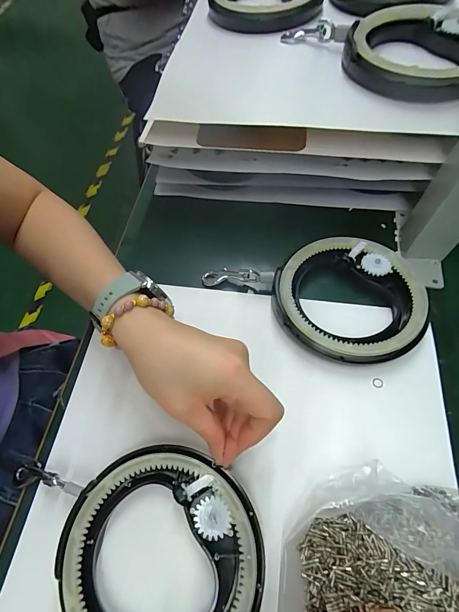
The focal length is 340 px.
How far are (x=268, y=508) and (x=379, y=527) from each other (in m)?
0.07

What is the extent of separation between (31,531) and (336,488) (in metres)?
0.22

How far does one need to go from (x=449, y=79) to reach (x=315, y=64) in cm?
14.2

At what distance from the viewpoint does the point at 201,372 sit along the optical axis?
0.21m

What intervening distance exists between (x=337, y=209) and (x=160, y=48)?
2.534ft

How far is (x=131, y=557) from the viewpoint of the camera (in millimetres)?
228

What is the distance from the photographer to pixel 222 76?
54.2 centimetres

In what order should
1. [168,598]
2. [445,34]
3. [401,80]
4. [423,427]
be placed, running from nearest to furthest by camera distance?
[168,598]
[423,427]
[401,80]
[445,34]

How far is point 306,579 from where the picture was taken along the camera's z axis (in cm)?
21.2

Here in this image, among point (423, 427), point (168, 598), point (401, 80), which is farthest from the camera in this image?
point (401, 80)

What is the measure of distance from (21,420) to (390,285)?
1.258 feet

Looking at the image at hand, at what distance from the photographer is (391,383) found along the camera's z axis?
288 millimetres

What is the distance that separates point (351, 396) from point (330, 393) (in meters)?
0.02

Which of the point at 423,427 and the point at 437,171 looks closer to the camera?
the point at 423,427

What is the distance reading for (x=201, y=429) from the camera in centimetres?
22.7

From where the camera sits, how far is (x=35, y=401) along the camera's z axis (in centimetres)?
33.6

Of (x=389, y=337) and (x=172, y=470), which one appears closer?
(x=172, y=470)

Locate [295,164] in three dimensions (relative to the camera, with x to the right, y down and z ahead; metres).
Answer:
(0.062, -0.136, 0.337)

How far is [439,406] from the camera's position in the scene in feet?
0.89

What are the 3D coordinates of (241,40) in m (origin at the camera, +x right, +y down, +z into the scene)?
(0.012, -0.321, 0.421)

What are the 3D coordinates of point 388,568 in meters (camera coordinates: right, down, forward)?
(0.097, 0.163, 0.213)

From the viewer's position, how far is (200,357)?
215 mm

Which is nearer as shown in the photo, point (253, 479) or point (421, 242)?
point (253, 479)
